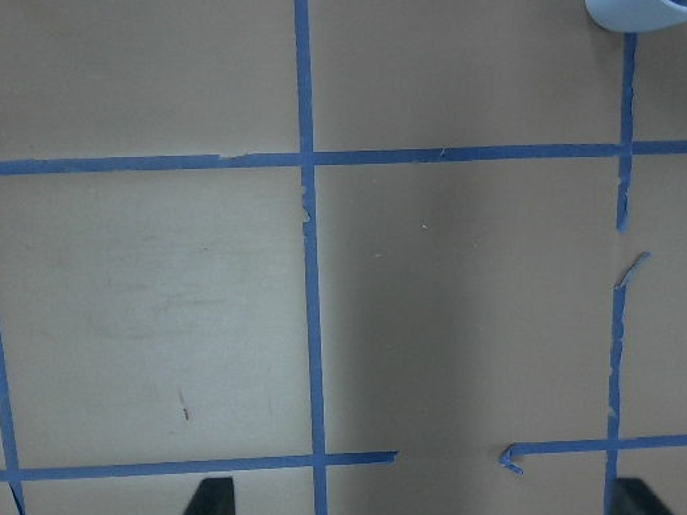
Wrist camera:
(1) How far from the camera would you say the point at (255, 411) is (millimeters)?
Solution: 484
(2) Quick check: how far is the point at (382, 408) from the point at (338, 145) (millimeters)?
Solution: 208
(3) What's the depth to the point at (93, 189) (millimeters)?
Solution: 457
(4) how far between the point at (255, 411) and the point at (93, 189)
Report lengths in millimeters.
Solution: 207
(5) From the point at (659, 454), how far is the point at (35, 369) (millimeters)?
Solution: 505
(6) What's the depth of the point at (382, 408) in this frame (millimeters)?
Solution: 484
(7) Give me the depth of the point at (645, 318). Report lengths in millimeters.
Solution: 474
